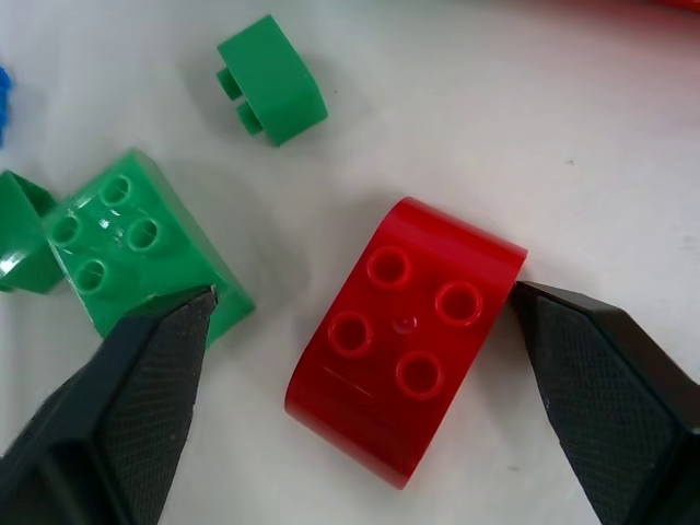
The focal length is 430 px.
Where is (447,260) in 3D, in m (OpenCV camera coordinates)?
(0.021, 0.000, 0.091)

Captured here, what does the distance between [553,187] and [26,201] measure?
0.140 meters

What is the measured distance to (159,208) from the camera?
0.361ft

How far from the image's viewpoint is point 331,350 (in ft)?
0.292

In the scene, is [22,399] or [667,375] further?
[22,399]

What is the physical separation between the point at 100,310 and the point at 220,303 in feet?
0.094

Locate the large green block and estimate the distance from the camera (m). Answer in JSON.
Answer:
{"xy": [143, 247], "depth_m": 0.105}

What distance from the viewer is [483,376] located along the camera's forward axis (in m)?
0.099

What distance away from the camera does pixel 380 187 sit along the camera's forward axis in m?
0.116

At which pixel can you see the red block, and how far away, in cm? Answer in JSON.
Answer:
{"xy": [409, 334], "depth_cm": 8.7}

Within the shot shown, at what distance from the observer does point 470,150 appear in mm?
114

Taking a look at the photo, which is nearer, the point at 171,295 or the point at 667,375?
the point at 667,375

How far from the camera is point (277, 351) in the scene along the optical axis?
11.0 centimetres

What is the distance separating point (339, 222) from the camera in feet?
0.381

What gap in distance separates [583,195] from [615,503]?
6.8 cm

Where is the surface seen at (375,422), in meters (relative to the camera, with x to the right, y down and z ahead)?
(0.006, 0.032, 0.085)

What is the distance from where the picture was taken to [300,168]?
0.122 meters

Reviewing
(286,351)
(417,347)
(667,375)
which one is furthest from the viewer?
(286,351)
